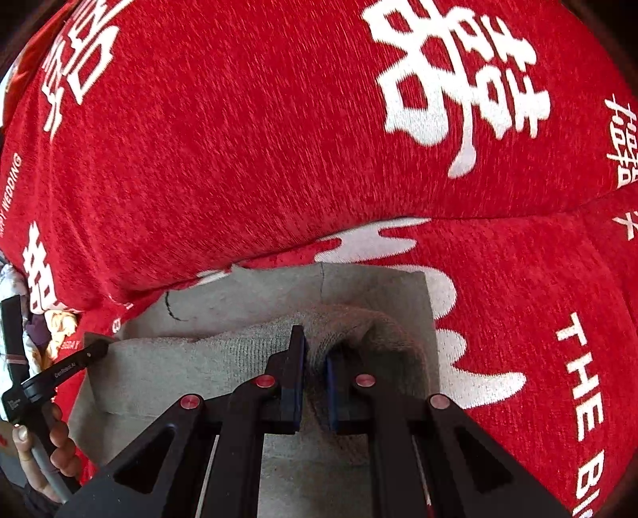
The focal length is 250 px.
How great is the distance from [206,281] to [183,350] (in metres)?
0.146

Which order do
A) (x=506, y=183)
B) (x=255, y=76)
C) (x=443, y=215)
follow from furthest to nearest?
1. (x=443, y=215)
2. (x=506, y=183)
3. (x=255, y=76)

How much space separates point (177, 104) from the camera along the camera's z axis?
146 mm

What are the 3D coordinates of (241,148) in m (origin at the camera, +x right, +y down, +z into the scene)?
(-0.056, -0.097, 0.169)

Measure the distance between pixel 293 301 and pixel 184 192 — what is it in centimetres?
14.2

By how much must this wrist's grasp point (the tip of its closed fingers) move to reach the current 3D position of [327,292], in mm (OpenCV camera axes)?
(11, -19, 79)

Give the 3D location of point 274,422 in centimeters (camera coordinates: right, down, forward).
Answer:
(-1.2, 4.6, 6.5)

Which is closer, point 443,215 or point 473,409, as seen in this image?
point 473,409

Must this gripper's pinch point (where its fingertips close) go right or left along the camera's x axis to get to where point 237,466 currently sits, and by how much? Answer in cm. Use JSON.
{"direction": "left", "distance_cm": 1.9}

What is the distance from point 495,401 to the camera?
0.110 meters

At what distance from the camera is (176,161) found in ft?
0.574

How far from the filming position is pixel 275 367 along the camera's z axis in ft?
0.306

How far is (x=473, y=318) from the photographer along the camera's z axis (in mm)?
154

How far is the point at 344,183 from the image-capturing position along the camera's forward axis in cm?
19.2

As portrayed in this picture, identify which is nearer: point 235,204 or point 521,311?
point 521,311

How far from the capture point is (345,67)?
0.127 metres

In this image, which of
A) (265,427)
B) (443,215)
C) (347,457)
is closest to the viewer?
(265,427)

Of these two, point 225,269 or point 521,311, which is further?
point 225,269

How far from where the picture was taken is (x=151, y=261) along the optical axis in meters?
0.256

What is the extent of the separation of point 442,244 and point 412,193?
5.6cm

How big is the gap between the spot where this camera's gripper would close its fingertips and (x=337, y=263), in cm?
10.9

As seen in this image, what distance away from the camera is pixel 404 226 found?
245 millimetres

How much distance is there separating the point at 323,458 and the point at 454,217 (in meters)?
0.240

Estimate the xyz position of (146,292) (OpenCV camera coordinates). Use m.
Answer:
(-0.273, 0.034, 0.333)

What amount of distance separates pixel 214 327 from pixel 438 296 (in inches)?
8.50

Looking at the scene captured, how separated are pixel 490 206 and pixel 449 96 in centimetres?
11.7

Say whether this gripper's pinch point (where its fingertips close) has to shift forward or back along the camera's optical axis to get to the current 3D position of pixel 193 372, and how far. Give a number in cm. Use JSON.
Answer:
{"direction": "forward", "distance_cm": 3.8}
